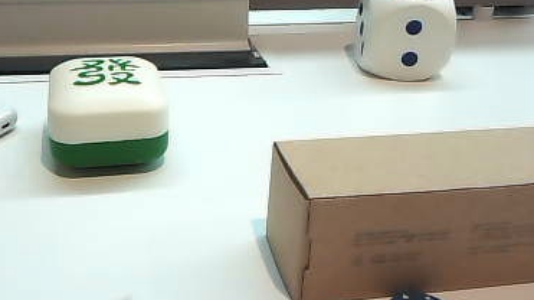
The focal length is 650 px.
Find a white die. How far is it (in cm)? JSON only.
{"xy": [406, 18], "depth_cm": 62.0}
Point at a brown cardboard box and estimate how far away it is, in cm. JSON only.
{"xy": [385, 215], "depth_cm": 33.9}
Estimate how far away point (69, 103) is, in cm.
45.1
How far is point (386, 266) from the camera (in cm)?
35.2
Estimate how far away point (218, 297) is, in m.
0.357
